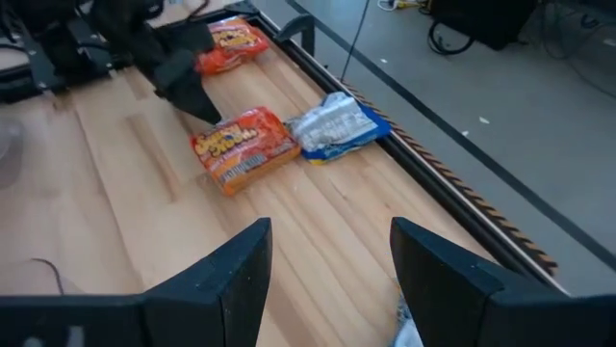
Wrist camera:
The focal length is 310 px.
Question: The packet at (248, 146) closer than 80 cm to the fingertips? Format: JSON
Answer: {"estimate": true}

